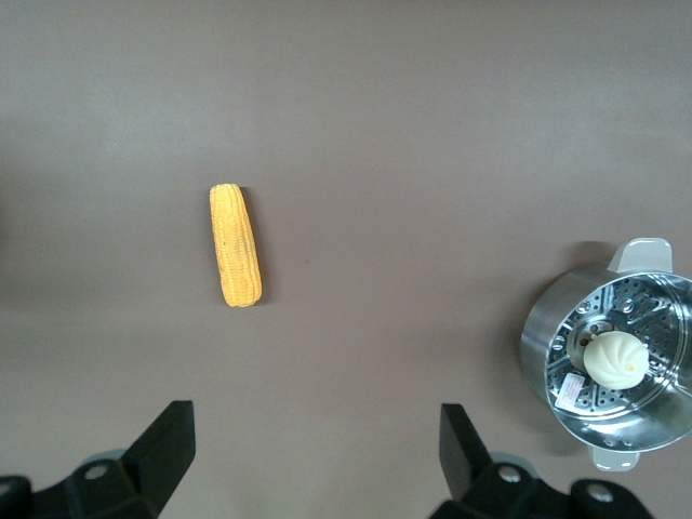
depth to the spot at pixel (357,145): 53.7cm
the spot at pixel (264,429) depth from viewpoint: 60.9cm
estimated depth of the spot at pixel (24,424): 60.0cm
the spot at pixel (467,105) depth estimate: 53.1cm
